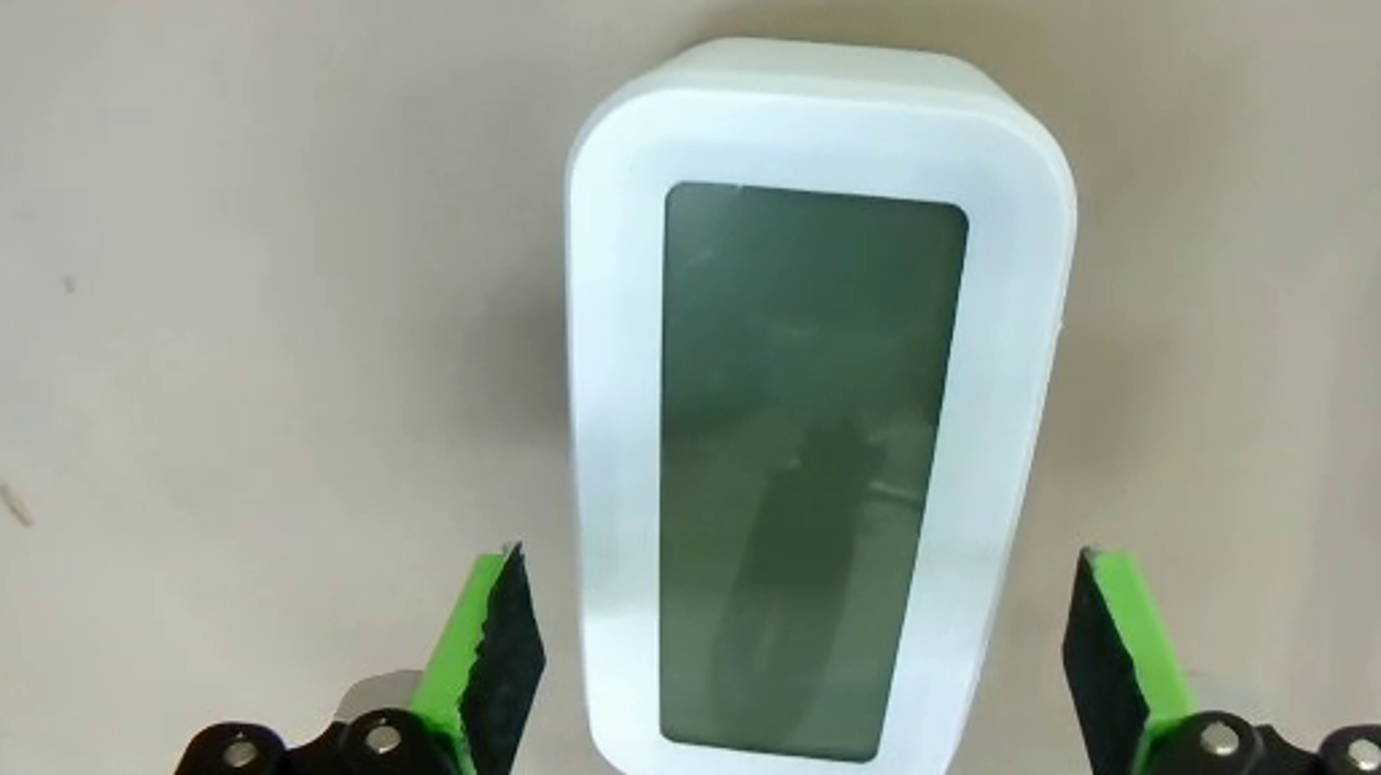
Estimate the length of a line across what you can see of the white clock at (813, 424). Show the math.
Actual span ~ 6.7 cm
Opposite edges: (572, 406), (1031, 441)
Span in the image = sqrt((1031 - 572)**2 + (441 - 406)**2) = 460 px
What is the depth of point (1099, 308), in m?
0.175
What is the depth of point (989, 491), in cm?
13.9
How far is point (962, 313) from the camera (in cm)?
12.9
